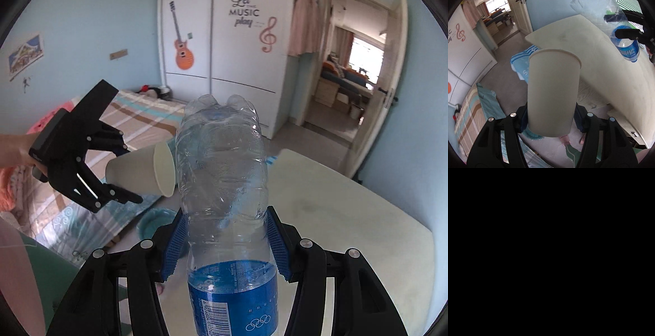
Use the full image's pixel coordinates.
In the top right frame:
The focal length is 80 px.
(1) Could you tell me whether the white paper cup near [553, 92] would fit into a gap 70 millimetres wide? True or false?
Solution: true
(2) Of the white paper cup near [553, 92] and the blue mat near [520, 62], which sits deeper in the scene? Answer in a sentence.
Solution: When the white paper cup near [553, 92] and the blue mat near [520, 62] are compared by camera distance, the farther is the blue mat.
